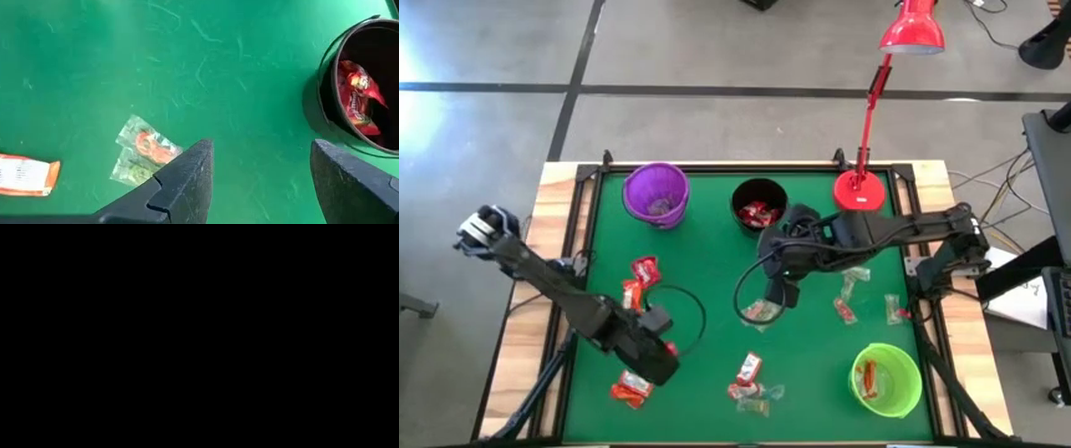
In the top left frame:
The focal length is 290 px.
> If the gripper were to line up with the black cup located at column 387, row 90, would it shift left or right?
From what I can see, right.
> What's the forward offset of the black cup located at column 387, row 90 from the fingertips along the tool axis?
27.7 cm from the fingertips.
